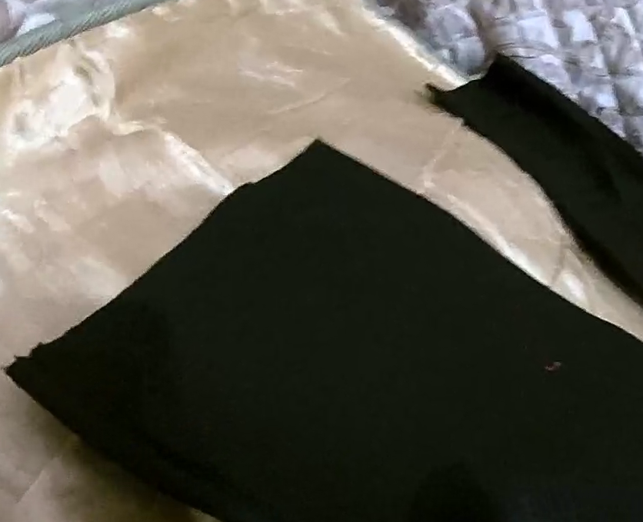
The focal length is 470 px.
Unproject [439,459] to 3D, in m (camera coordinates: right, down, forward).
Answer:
(0.030, 0.051, 0.112)

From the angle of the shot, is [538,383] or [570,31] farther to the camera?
[570,31]

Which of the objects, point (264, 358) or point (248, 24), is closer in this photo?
point (264, 358)

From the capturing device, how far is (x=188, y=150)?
17.1cm

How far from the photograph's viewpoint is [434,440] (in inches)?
4.57

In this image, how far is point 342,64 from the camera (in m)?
0.267

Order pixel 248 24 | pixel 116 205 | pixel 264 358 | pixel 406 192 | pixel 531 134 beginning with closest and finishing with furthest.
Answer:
1. pixel 264 358
2. pixel 116 205
3. pixel 406 192
4. pixel 248 24
5. pixel 531 134

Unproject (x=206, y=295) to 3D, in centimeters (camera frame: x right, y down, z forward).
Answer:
(-3.2, 0.9, 13.0)

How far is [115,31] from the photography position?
0.616 feet

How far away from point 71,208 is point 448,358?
0.424 feet

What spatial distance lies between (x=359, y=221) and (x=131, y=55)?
13.1cm

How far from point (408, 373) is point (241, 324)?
0.049m

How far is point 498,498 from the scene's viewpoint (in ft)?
0.348

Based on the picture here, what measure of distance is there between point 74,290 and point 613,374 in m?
0.192

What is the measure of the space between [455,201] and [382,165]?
3.6 cm

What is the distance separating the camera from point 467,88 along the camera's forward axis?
1.032 feet

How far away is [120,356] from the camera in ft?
0.351

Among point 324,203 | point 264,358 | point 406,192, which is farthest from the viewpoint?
point 406,192

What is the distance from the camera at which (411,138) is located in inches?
9.09

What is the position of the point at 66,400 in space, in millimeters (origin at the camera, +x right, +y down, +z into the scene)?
(-58, 27, 92)

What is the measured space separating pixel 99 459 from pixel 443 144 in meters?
0.210

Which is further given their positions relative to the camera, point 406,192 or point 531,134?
point 531,134

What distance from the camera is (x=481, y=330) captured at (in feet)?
0.501
